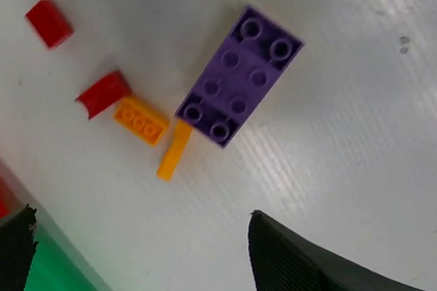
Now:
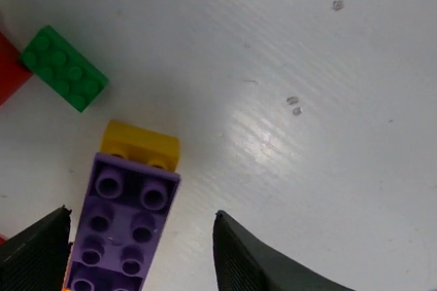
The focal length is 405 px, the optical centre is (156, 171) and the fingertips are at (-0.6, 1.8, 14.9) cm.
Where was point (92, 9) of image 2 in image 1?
out of view
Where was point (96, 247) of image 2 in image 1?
[219, 79]
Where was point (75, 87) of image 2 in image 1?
out of view
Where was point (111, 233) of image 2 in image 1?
[235, 71]
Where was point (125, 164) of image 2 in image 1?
[268, 18]
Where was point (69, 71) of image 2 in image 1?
out of view
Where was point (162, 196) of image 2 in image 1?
[287, 50]
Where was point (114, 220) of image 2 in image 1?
[242, 61]
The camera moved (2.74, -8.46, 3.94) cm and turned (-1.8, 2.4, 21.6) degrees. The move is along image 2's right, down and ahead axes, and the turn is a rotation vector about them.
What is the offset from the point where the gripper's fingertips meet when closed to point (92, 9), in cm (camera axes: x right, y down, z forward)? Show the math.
In image 1: out of view, so can't triangulate
Depth ~ 15.2 cm
Right of the camera = (x - centre x) * depth / focal length = (92 - 156) * 15.2 / 405 = -2.4 cm
Down from the camera = (y - centre y) * depth / focal length = (9 - 171) * 15.2 / 405 = -6.1 cm
From the fingertips = (right, down, depth) - fingertips = (-2.4, -6.1, 15.2) - (-0.6, 1.8, 14.9) = (-1.8, -7.9, 0.3) cm
Between the fingers? no
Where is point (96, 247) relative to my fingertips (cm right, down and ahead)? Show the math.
In image 1: (219, 79)
Lens distortion: small
With the camera's turn undone = (219, 79) rotated by (1.8, -2.4, -21.6) degrees = (162, 52)
Disparity in y = 52 - 247 = -195 px
Pixels from centre = 52 - 171 = -119 px
Depth = (focal length * move down - pixels from centre * move ahead) / disparity = (405 * (-8.46) - (-119) * 3.94) / (-195) = (-3426.3 - (-468.86)) / (-195) = -2957.44 / (-195) = 15.2 cm
Right of the camera = (x - centre x) * depth / focal length = (96 - 156) * 15.2 / 405 = -2.3 cm
Down from the camera = (y - centre y) * depth / focal length = (247 - 171) * 15.2 / 405 = 2.9 cm
From the fingertips = (right, down, depth) - fingertips = (-2.3, 2.9, 15.2) - (-0.6, 1.8, 14.9) = (-1.7, 1.1, 0.3) cm
Between the fingers? yes
